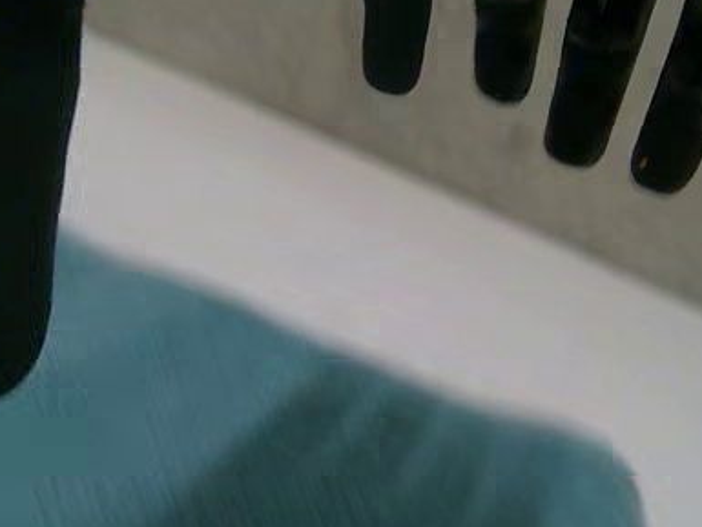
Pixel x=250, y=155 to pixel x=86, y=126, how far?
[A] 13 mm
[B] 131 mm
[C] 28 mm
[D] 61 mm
B

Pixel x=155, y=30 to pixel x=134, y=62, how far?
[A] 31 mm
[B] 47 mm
B

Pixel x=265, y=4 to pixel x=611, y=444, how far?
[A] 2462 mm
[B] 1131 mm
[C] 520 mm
C

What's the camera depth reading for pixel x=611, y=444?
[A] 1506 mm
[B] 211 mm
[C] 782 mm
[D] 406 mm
D

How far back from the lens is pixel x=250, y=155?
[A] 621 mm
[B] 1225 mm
A

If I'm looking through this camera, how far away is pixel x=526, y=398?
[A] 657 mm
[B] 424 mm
B

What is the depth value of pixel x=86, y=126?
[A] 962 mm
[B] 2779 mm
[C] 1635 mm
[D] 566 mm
D

